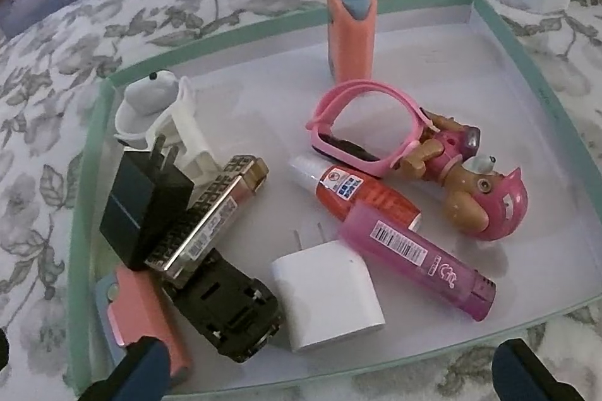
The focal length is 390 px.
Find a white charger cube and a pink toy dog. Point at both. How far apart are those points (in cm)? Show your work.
White charger cube: at (328, 296), depth ~ 16.4 cm
Pink toy dog: at (479, 192), depth ~ 16.9 cm
Offset across the image ~ 8.3 cm
Depth offset = 16.9 - 16.4 = 0.5 cm
Distance = sqrt(offset across the image**2 + depth offset**2) = sqrt(8.3**2 + 0.5**2) = 8.3 cm
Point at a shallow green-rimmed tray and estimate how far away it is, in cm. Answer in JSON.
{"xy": [437, 60], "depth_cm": 24.8}
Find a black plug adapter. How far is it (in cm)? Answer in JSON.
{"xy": [141, 204], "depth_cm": 17.6}
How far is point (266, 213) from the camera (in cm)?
21.5
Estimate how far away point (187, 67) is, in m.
0.263
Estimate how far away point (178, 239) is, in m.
0.182
